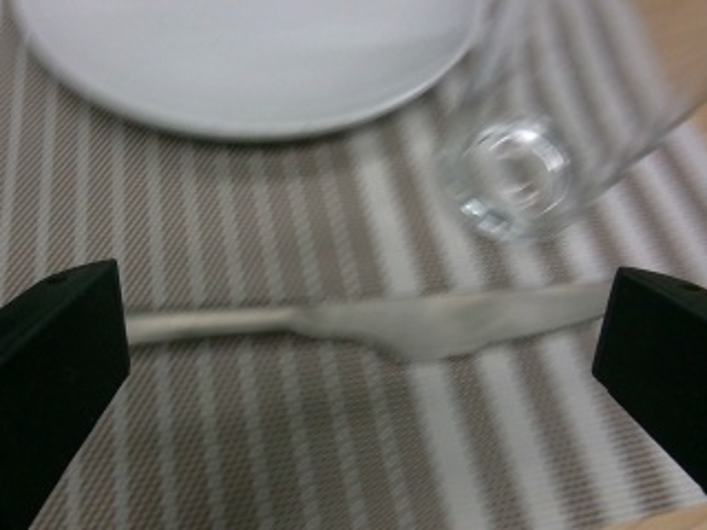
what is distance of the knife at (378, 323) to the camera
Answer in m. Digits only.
0.156

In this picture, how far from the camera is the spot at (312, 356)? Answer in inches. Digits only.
6.0

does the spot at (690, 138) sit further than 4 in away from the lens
yes

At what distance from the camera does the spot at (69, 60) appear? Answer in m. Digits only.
0.170

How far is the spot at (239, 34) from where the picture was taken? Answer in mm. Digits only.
204

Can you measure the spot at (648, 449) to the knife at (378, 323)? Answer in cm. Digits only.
9.1

